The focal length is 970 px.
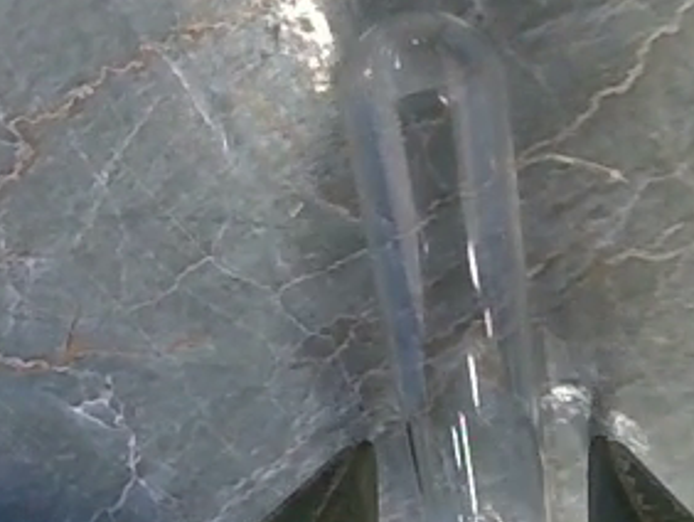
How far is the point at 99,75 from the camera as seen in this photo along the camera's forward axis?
13.3cm

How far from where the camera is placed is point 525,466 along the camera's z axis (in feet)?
0.498

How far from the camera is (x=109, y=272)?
147 mm

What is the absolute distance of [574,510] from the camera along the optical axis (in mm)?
155

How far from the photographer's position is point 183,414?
0.157 m

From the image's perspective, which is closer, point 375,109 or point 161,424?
point 375,109

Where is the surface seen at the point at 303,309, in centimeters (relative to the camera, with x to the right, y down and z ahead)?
(-0.6, 0.7, 14.5)

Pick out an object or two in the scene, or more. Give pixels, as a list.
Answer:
- clear glass tube (454,338)

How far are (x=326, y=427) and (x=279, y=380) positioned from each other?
11 mm

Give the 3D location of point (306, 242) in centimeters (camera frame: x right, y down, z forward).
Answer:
(-0.5, -0.2, 14.0)

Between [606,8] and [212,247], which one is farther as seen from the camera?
[212,247]

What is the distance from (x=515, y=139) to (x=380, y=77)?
0.019 meters

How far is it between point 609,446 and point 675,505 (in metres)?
0.026

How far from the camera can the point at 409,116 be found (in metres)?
0.129

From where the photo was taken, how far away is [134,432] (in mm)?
161

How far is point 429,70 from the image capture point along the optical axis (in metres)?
0.125

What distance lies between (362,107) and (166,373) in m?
0.054
